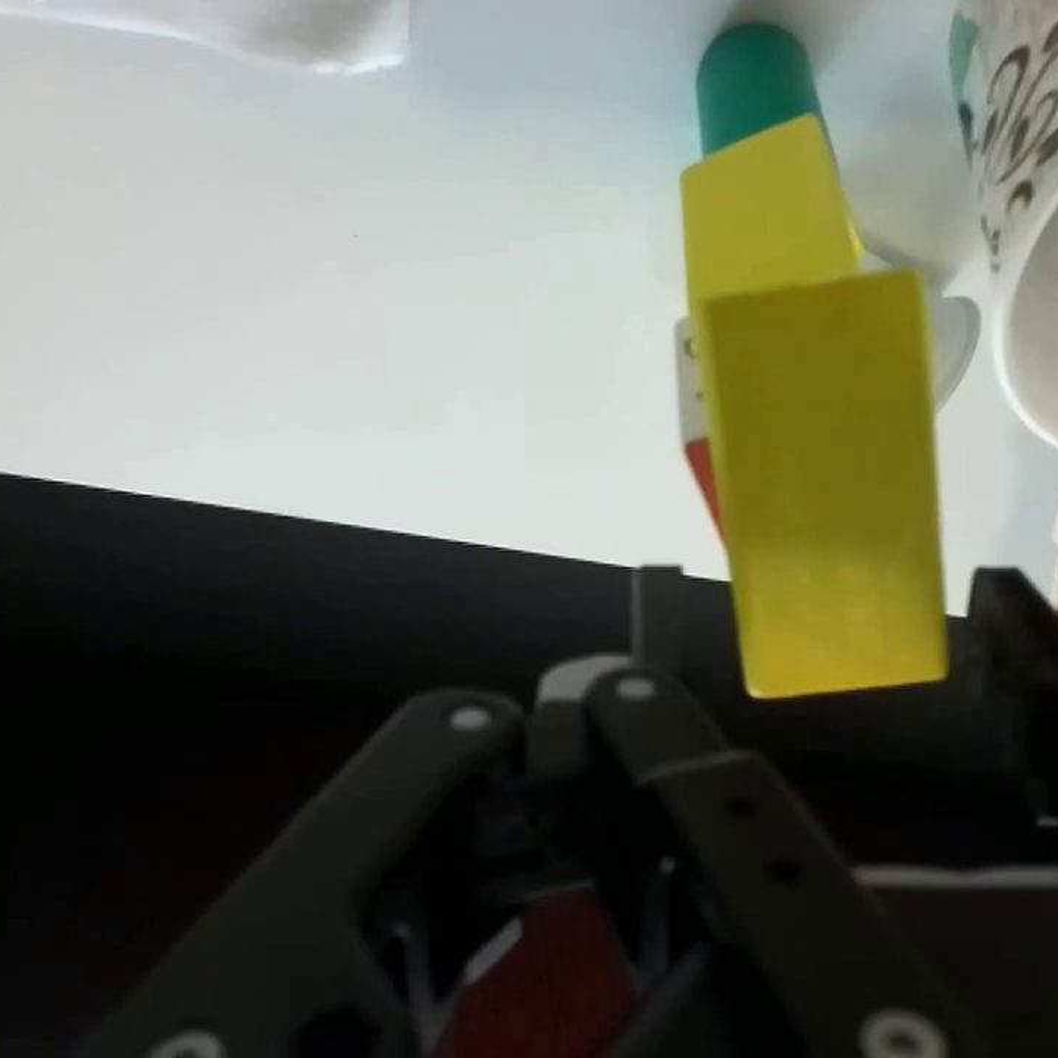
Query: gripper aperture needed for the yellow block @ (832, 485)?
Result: 2.9 cm
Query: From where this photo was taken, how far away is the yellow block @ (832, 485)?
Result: 14.5 cm
